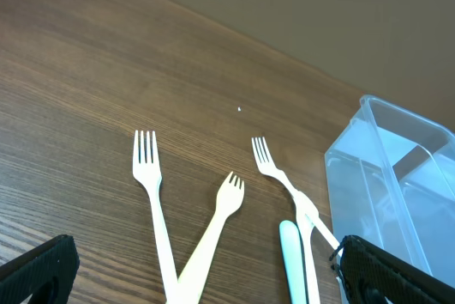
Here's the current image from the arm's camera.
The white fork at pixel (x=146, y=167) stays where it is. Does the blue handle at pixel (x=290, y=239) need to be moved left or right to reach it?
Left.
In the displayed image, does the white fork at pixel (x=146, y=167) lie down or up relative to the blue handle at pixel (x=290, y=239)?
Up.
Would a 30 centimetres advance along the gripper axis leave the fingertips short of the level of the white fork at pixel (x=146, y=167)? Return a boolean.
False
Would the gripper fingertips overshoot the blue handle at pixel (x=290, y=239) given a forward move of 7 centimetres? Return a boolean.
False
